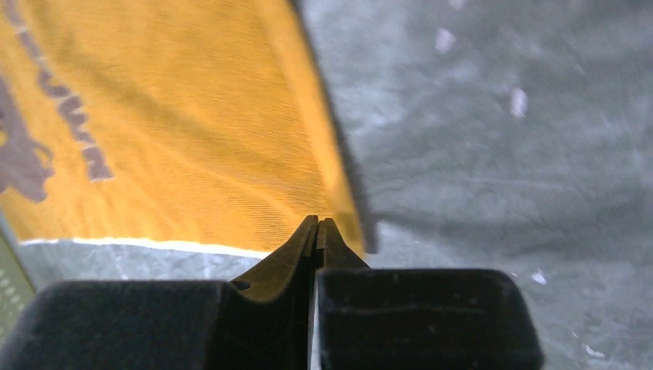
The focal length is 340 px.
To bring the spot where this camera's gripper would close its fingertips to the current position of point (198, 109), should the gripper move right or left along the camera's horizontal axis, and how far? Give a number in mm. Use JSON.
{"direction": "left", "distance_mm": 66}

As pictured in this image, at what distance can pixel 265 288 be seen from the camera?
7.1cm

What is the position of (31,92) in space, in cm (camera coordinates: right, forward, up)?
(-23.5, 25.8, 7.1)

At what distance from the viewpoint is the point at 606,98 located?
96mm

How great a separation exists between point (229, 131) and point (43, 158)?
240mm

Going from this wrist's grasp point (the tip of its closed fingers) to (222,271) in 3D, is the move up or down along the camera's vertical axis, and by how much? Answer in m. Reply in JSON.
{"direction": "down", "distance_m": 0.042}

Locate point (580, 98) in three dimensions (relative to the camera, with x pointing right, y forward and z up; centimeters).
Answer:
(7.4, 9.9, 2.5)

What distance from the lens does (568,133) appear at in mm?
104

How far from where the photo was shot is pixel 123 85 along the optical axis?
7.86 inches

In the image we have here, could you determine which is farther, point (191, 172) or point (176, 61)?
point (191, 172)

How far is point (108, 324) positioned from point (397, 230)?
127 mm

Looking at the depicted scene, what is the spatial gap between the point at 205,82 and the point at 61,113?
0.162 metres

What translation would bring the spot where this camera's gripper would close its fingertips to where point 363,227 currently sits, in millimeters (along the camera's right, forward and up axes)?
(20, 7, -2)

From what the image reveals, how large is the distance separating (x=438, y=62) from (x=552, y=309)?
10.3cm

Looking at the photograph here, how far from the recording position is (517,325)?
0.105 ft

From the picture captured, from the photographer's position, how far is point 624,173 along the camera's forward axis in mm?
100

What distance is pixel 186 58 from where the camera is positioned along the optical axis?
0.551 ft

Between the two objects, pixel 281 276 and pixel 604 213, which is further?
pixel 604 213

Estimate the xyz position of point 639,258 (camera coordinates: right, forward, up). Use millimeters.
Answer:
(100, 107, -24)

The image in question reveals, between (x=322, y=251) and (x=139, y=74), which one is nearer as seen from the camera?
(x=322, y=251)

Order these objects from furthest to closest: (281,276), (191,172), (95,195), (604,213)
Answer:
(95,195) → (191,172) → (604,213) → (281,276)

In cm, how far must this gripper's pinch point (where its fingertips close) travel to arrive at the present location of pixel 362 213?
2.0

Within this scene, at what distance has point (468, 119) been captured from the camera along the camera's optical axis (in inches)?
4.57

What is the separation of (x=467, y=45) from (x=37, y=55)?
11.21 inches

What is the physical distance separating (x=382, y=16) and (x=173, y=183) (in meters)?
0.166

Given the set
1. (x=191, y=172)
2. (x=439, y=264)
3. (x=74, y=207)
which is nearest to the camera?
(x=439, y=264)

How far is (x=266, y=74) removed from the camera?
0.149m
